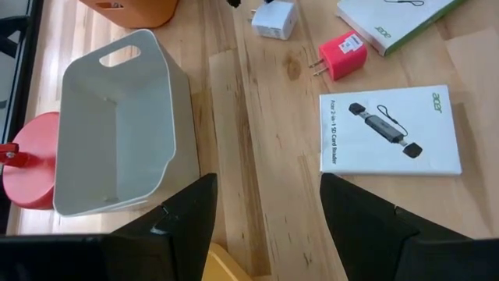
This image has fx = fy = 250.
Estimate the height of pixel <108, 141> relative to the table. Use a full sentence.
Pixel <108, 141> is 0.6 in above the table.

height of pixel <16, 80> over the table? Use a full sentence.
Pixel <16, 80> is 0.6 in above the table.

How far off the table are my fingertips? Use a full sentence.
The tool tip's height over the table is 6.5 in.

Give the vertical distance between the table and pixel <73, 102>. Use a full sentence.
Pixel <73, 102> is 2.7 in above the table.

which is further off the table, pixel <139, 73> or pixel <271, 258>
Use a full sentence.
The one that's higher is pixel <139, 73>.

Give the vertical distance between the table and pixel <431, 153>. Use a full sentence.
Relative to the table, the height of pixel <431, 153> is 0.6 in.

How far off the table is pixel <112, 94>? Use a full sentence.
Measured up from the table, pixel <112, 94> is at 0.8 in.

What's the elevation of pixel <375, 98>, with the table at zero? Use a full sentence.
Relative to the table, the height of pixel <375, 98> is 0.7 in.

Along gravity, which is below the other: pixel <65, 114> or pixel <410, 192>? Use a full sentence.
Of pixel <65, 114> and pixel <410, 192>, pixel <410, 192> is lower.

